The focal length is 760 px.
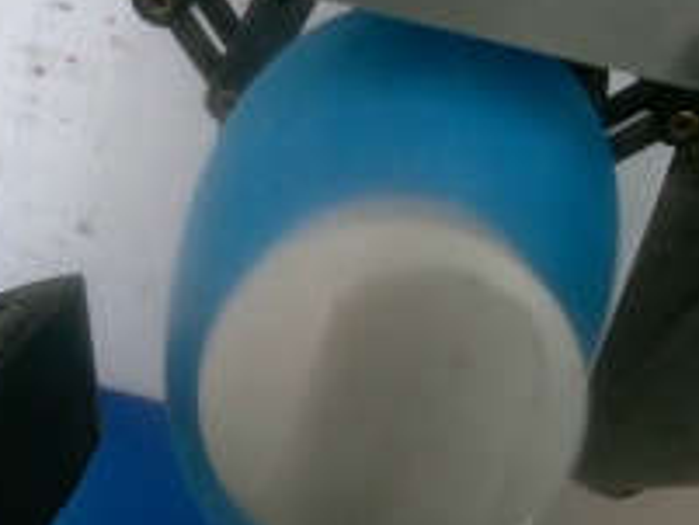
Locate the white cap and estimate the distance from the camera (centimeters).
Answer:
(387, 387), 5.4 centimeters

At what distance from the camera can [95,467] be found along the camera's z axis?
31.4 centimetres

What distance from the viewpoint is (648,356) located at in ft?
1.558

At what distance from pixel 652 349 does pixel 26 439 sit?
1.463 ft

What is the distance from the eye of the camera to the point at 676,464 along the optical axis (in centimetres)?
46.6

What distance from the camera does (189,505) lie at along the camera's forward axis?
0.307 metres

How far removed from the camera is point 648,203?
35.5cm

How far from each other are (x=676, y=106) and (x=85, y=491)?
0.860 feet

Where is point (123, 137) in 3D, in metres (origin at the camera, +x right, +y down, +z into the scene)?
(-0.107, -0.059, 0.358)

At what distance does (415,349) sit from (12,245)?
1.186 ft

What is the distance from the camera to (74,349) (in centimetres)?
11.5

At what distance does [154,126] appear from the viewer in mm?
356

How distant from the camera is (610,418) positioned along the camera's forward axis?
0.474 meters

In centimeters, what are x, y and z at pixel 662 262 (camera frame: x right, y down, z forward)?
(21.8, 0.0, 52.3)
